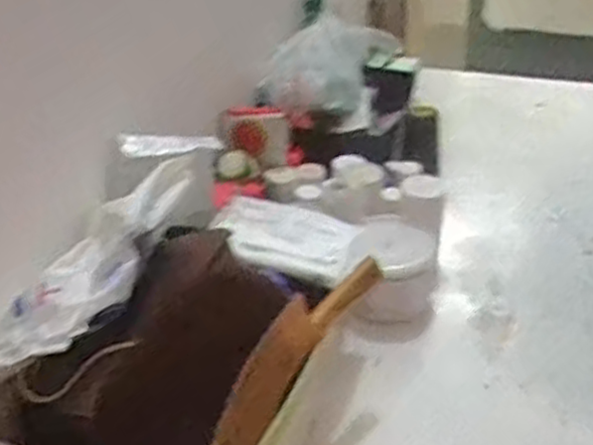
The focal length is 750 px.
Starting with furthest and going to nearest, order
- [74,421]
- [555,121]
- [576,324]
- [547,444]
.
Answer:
[555,121], [576,324], [547,444], [74,421]

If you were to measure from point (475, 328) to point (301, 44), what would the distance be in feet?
1.470

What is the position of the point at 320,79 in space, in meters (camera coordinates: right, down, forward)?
(0.033, -0.196, 1.032)

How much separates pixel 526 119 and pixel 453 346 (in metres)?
0.752

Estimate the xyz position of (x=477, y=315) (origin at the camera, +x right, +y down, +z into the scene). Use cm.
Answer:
(20.2, 10.4, 83.3)

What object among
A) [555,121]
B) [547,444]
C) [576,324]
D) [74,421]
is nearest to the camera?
[74,421]

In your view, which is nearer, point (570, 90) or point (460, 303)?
point (460, 303)

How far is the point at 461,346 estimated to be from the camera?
79.6 centimetres

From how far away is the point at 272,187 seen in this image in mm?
952

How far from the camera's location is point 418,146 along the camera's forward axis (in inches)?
42.74

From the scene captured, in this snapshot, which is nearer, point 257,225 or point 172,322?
point 172,322

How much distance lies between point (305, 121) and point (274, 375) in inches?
20.05

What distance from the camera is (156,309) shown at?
1.806 feet

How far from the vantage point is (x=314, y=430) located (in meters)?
0.691

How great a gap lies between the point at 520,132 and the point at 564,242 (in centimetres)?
51.0

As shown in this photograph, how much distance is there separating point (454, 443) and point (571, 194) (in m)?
0.470

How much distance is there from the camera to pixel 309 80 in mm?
1022

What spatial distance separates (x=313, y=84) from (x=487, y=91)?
585 mm

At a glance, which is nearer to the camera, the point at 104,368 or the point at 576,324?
the point at 104,368

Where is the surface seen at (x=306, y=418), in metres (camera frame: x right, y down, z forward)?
(0.009, 0.181, 0.694)

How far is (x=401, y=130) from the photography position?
1.086 metres

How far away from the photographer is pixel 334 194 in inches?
33.15

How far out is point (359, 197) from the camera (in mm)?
850
